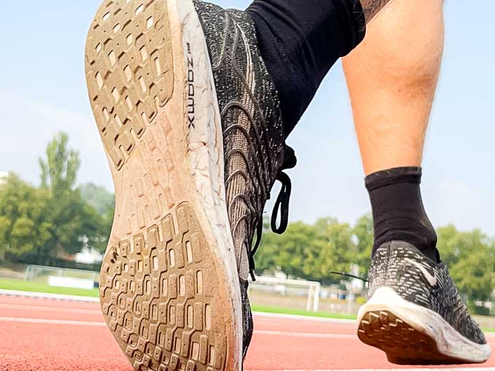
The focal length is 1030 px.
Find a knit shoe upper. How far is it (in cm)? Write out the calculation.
Pixel: (247, 137)
Edges: (232, 10), (243, 352)
Span in the image = √((243 − 232)² + (352 − 10)²) = 342 px
Actual span ≈ 21.1 cm
Distance = focal length × actual span / span in the image = 1030 × 21.1 / 342 = 63.5 cm
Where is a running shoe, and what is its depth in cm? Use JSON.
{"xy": [182, 184], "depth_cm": 58.0}
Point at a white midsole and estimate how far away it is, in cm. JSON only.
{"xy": [208, 159], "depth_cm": 58.9}
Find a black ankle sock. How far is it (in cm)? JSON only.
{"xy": [305, 29], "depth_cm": 64.9}
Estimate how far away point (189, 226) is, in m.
0.57
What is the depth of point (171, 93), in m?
0.59
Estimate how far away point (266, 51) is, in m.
0.64
